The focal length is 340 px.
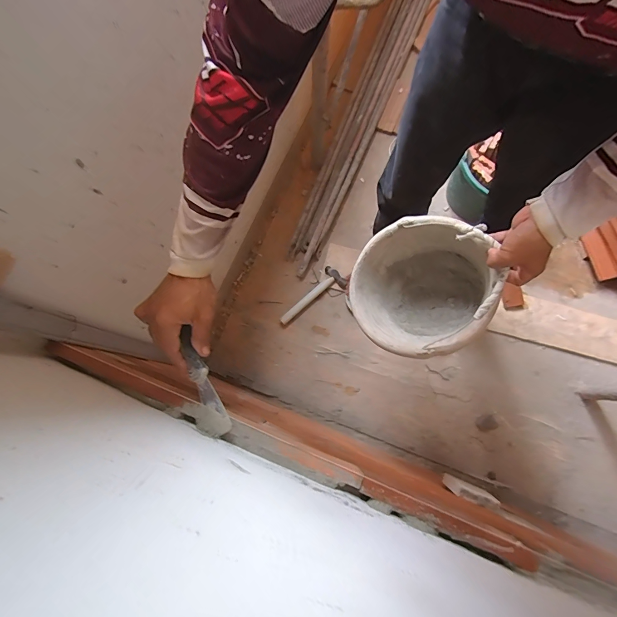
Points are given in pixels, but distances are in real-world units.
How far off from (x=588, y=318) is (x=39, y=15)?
1.46 meters

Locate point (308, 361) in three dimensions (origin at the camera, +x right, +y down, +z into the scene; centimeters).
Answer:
(-0.1, 17.0, 109.1)

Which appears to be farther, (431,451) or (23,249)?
(431,451)

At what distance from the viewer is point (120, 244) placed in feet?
1.85

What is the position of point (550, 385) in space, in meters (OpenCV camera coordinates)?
(0.781, 0.248, 1.091)

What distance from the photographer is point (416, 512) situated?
43.8cm

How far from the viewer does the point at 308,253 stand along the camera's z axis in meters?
1.15

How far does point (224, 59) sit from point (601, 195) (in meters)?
0.43

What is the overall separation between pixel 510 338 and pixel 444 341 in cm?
76.0

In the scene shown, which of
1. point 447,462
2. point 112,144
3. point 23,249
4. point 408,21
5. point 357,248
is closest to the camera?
point 23,249

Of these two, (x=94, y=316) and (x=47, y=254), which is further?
(x=94, y=316)

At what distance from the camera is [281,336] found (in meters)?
1.11

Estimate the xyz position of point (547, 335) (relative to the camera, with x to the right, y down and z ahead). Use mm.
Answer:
(794, 91, 1124)

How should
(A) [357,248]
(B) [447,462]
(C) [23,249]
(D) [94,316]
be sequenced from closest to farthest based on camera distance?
(C) [23,249] < (D) [94,316] < (B) [447,462] < (A) [357,248]

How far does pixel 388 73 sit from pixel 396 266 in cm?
104.6

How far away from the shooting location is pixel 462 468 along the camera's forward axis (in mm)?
1030

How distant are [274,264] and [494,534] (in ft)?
3.08

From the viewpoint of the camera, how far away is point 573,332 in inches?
44.22

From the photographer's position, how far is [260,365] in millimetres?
1074

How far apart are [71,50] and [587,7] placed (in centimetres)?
48.6

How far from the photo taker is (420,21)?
53.94 inches

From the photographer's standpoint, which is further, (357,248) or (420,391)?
(357,248)

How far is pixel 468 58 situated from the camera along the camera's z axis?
490 mm
